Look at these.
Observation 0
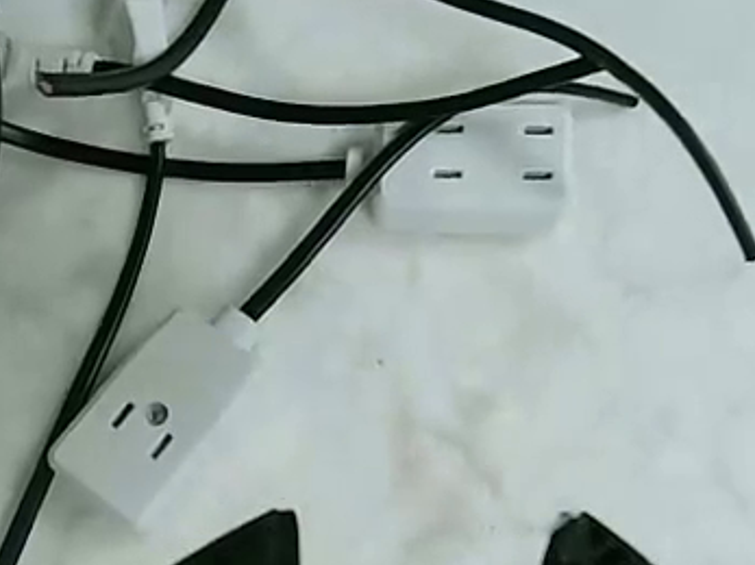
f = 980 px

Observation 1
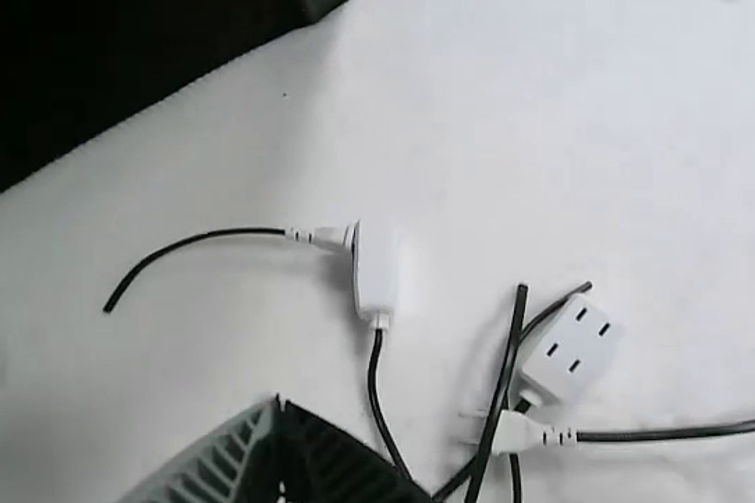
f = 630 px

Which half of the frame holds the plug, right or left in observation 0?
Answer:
Left.
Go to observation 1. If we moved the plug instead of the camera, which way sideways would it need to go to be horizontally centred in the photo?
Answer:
Left.
